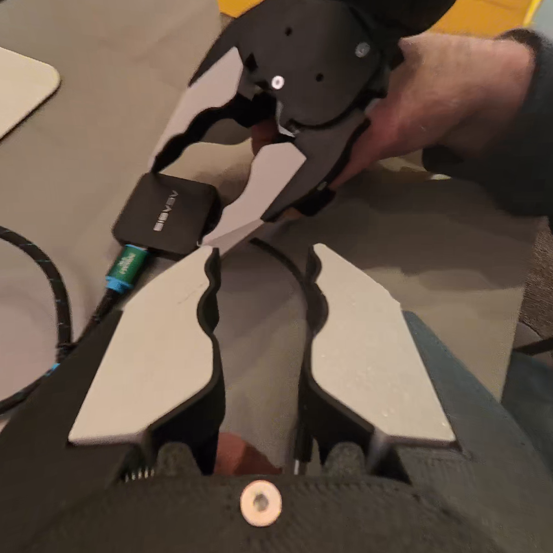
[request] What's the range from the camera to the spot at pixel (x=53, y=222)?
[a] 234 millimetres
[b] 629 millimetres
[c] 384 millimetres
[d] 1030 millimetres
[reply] a
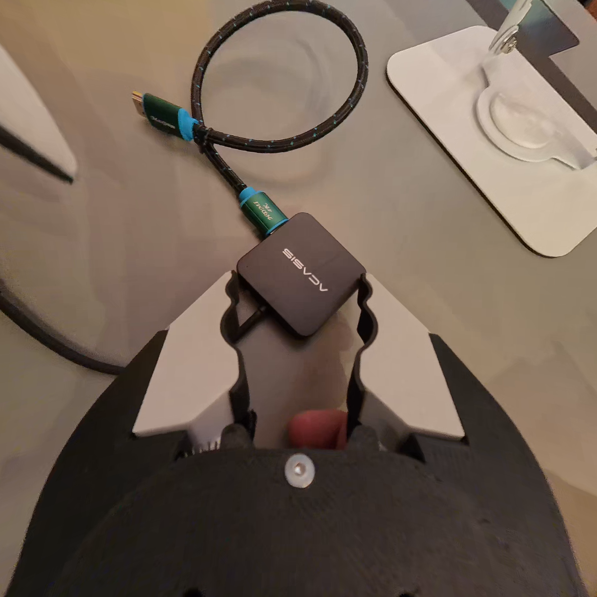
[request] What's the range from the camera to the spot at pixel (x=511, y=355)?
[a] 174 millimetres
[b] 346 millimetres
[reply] a
